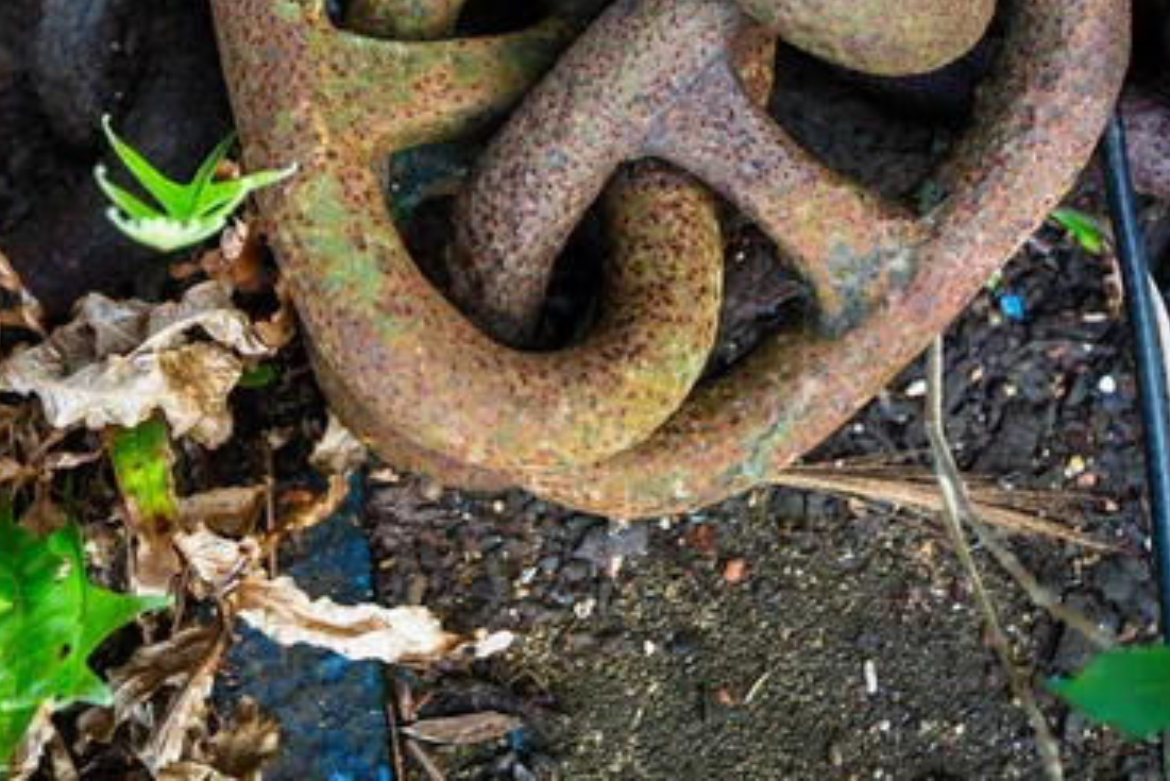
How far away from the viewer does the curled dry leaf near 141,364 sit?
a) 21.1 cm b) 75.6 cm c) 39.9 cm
b)
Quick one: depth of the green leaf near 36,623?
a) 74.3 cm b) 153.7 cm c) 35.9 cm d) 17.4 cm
a)
